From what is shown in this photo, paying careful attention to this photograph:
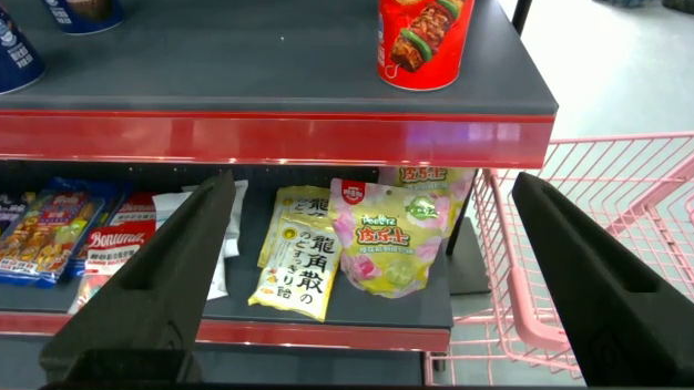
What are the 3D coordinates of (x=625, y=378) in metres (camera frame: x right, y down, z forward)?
(0.057, 0.038, 0.074)

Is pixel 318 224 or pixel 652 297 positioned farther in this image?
pixel 318 224

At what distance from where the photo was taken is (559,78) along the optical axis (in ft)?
6.437

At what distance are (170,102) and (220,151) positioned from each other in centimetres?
5.1

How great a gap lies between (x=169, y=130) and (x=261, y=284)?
1.329 ft

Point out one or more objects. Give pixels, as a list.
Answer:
- pink wire cart (645,185)

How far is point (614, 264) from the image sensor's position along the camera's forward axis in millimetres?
88

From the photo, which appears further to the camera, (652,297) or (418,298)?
(418,298)

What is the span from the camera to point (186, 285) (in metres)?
0.089

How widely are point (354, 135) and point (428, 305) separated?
452 millimetres

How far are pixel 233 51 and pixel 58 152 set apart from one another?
165mm

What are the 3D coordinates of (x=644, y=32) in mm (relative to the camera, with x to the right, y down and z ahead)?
(1843, -1006, 2223)

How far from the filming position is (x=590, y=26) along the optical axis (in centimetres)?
229.1

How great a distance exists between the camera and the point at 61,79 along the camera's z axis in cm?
30.0

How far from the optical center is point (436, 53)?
9.99 inches

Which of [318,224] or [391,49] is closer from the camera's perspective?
[391,49]

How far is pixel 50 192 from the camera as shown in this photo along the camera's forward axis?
2.427 ft

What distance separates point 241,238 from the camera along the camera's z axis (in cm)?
70.4
